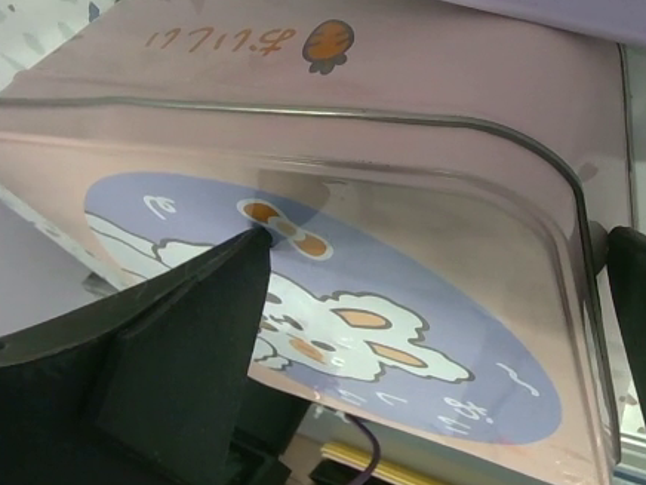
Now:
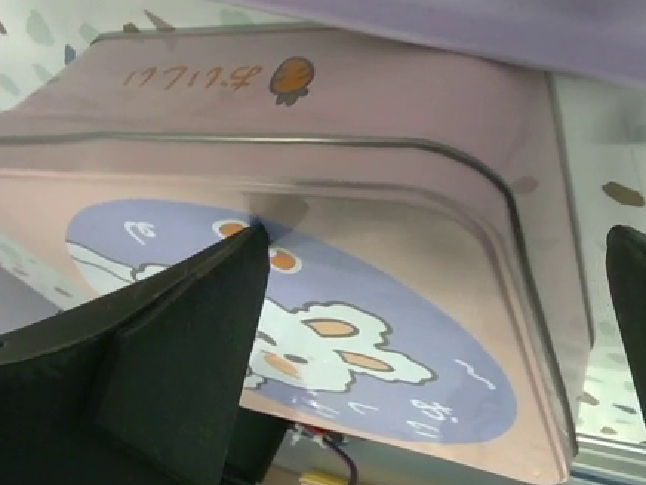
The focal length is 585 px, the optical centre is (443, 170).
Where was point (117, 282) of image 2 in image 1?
[138, 257]
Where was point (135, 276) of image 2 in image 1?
[156, 252]
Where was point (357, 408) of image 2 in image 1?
[386, 398]
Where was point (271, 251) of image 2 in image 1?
[298, 237]
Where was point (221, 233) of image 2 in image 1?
[245, 213]
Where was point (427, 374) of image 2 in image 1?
[464, 374]
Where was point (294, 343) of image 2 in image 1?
[321, 330]
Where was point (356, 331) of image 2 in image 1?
[389, 324]
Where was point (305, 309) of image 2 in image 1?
[335, 297]
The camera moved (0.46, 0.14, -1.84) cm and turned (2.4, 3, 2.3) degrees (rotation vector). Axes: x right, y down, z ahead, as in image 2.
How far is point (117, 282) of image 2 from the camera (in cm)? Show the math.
Match in image 1: (138, 257)
Lens distortion: small
Corrected for the turn = (138, 257) rotated by (-2.4, -3, -2.3) degrees = (100, 298)
Parallax in x = 100 - 117 = -17 px
Pixels from centre = 100 - 443 = -343 px
Depth = (focal length * move right - pixels from centre * move ahead) / parallax = (585 * 0.46 - (-343) * (-1.84)) / (-17) = (269.1 - 631.12) / (-17) = -362.02 / (-17) = 21.3 cm
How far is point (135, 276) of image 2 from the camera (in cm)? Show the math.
Match in image 1: (156, 252)
Lens distortion: small
Corrected for the turn = (156, 252) rotated by (-2.4, -3, -2.3) degrees = (119, 292)
Parallax in x = 119 - 135 = -16 px
Pixels from centre = 119 - 443 = -324 px
Depth = (focal length * move right - pixels from centre * move ahead) / parallax = (585 * 0.46 - (-324) * (-1.84)) / (-16) = (269.1 - 596.16) / (-16) = -327.06 / (-16) = 20.4 cm
